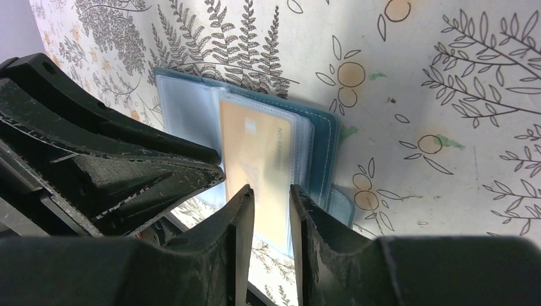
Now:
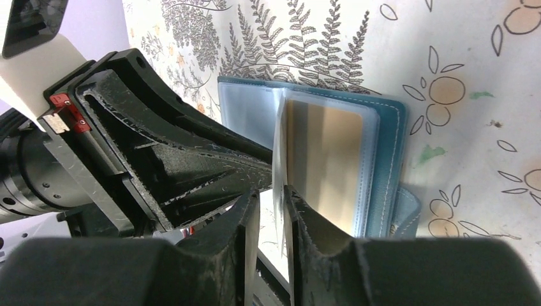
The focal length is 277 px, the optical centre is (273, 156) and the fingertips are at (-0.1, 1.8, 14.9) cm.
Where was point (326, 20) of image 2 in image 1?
[242, 16]
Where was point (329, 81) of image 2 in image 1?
[253, 75]
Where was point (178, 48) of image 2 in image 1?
[101, 53]
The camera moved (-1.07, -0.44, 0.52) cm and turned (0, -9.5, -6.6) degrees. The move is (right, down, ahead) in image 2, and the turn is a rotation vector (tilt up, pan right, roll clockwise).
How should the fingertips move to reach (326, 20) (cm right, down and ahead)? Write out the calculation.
Same point in image 1: (242, 16)
Lens distortion: small
Corrected for the turn = (242, 16) rotated by (0, 9.5, 6.6) degrees = (304, 16)
Disparity in x = 304 − 326 = -22 px
Pixels from centre = 304 − 273 = 31 px
Depth = (focal length × move right − pixels from centre × move ahead) ÷ disparity = (277 × (-1.07) − 31 × 0.52) ÷ (-22) = (-296.39 − 16.12) ÷ (-22) = -312.51 ÷ (-22) = 14.2 cm
Right of the camera = (x − centre x) × depth ÷ focal length = (326 − 273) × 14.2 ÷ 277 = 2.7 cm
Down from the camera = (y − centre y) × depth ÷ focal length = (20 − 156) × 14.2 ÷ 277 = -7.0 cm
From the fingertips = (right, down, depth) − fingertips = (2.7, -7.0, 14.2) − (-0.1, 1.8, 14.9) = (2.8, -8.8, -0.7) cm
Between the fingers? no
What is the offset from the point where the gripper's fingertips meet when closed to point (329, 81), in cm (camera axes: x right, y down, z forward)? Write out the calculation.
Same point in image 1: (253, 75)
Lens distortion: small
Corrected for the turn = (253, 75) rotated by (0, 9.5, 6.6) degrees = (308, 76)
Disparity in x = 308 − 329 = -21 px
Pixels from centre = 308 − 273 = 35 px
Depth = (focal length × move right − pixels from centre × move ahead) ÷ disparity = (277 × (-1.07) − 35 × 0.52) ÷ (-21) = (-296.39 − 18.2) ÷ (-21) = -314.59 ÷ (-21) = 15.0 cm
Right of the camera = (x − centre x) × depth ÷ focal length = (329 − 273) × 15.0 ÷ 277 = 3.0 cm
Down from the camera = (y − centre y) × depth ÷ focal length = (81 − 156) × 15.0 ÷ 277 = -4.1 cm
From the fingertips = (right, down, depth) − fingertips = (3.0, -4.1, 15.0) − (-0.1, 1.8, 14.9) = (3.1, -5.9, 0.1) cm
Between the fingers? no
